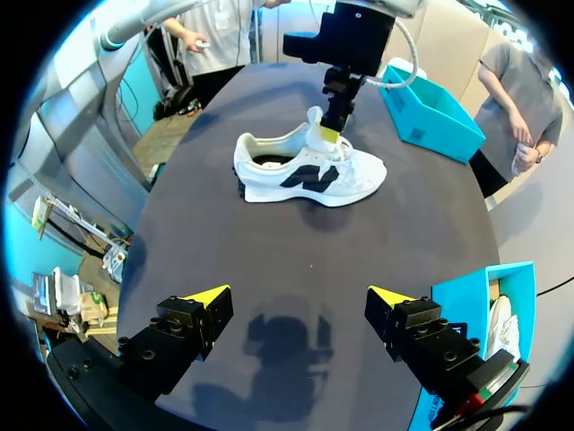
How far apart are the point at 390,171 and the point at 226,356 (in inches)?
20.02

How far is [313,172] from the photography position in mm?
298

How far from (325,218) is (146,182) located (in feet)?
2.532

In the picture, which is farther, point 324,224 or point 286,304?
point 324,224

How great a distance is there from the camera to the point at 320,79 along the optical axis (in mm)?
625

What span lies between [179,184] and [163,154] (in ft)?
5.342

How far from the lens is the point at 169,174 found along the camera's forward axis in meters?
0.381

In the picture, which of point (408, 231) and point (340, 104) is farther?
point (408, 231)

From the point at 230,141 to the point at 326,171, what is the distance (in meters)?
0.281

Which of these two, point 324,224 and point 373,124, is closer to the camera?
point 324,224

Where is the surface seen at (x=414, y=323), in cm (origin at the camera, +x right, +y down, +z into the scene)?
(5.1, 4.6, 6.3)

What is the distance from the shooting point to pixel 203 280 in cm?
28.3

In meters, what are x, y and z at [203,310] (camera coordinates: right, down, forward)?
(-0.045, 0.042, 0.073)

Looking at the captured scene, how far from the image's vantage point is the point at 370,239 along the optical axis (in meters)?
0.329

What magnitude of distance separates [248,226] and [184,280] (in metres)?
0.158

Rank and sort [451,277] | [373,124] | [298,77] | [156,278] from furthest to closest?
[298,77]
[373,124]
[451,277]
[156,278]

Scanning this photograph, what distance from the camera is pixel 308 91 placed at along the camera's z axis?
22.17 inches

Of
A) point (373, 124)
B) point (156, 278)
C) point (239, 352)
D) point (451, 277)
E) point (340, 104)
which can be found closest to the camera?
point (340, 104)

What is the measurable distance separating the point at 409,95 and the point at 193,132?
63.9 cm

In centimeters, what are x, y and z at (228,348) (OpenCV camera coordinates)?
(-11.5, 20.5, 23.7)

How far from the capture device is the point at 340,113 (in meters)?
0.195

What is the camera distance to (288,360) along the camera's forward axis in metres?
0.236

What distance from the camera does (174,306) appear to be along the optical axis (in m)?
0.066
